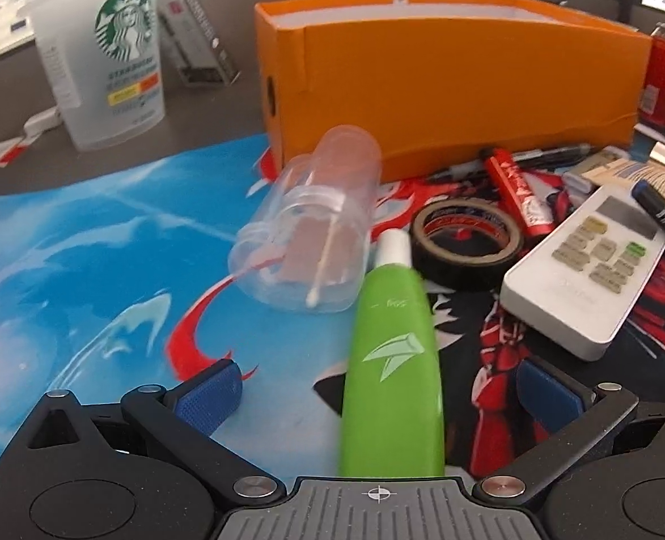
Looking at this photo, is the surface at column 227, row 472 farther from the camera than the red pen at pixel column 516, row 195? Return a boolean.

false

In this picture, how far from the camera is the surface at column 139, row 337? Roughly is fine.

18 cm

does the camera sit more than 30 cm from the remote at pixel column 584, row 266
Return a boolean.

false

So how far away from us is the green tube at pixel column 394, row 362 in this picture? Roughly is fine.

13 cm

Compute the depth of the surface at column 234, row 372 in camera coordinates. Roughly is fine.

14 cm

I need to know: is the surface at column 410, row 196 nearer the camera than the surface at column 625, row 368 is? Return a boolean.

false

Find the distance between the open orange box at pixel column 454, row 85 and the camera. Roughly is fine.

22 cm

